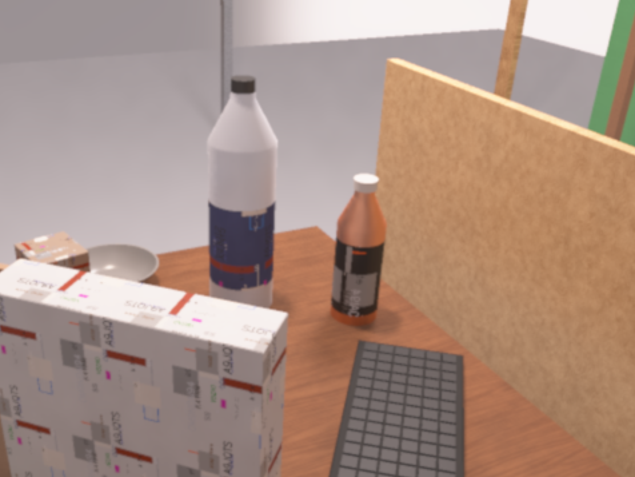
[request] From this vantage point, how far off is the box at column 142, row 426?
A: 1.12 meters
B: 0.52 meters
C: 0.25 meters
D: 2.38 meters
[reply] B: 0.52 meters
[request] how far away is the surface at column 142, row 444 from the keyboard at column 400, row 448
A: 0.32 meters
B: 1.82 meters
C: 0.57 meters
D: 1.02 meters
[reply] A: 0.32 meters
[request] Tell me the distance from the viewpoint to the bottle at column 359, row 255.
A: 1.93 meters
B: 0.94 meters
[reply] B: 0.94 meters
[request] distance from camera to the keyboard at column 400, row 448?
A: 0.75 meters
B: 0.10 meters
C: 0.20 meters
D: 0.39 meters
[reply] A: 0.75 meters
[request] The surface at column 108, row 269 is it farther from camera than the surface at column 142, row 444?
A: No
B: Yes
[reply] B: Yes
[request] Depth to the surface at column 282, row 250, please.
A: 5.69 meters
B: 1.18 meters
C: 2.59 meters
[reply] B: 1.18 meters
